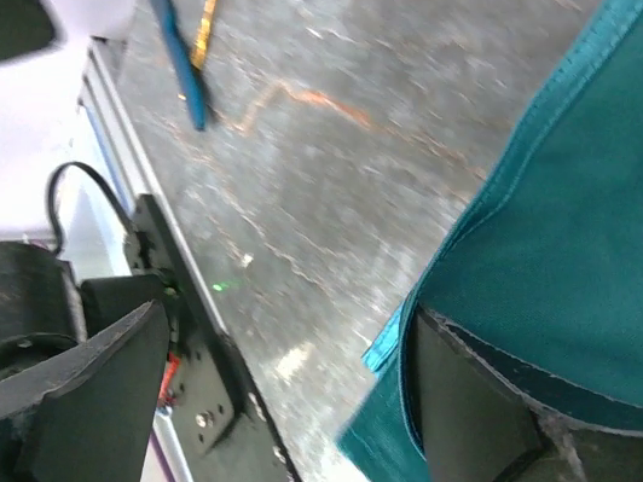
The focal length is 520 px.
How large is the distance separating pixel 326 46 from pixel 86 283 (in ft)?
0.717

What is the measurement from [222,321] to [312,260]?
0.105 meters

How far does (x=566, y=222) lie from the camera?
0.163m

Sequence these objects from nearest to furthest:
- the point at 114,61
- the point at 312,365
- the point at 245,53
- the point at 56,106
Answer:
1. the point at 312,365
2. the point at 245,53
3. the point at 114,61
4. the point at 56,106

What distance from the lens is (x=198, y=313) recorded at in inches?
13.75

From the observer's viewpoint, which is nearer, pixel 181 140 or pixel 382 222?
pixel 382 222

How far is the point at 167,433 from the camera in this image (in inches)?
15.80

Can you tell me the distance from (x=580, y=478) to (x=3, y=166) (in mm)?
657

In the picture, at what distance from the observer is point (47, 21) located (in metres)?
0.126

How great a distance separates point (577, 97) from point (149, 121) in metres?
0.343

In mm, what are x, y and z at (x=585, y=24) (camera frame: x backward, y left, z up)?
(-161, -78, 64)

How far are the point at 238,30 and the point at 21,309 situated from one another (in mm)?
203

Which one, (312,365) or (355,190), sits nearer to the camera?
(355,190)

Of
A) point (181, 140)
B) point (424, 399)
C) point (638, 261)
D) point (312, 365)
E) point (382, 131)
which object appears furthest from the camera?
point (181, 140)

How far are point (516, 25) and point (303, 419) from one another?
206 mm

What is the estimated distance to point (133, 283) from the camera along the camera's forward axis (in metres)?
0.353

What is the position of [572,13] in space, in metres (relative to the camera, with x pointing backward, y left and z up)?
(-0.164, -0.076, 0.069)

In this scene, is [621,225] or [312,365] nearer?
[621,225]

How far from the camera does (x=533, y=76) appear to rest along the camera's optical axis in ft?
0.571

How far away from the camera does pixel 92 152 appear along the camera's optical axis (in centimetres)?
52.8

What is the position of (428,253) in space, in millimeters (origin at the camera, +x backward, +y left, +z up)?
(-209, -42, -5)

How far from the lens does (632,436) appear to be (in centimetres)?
5.3

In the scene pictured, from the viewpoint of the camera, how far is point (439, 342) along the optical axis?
0.118 m
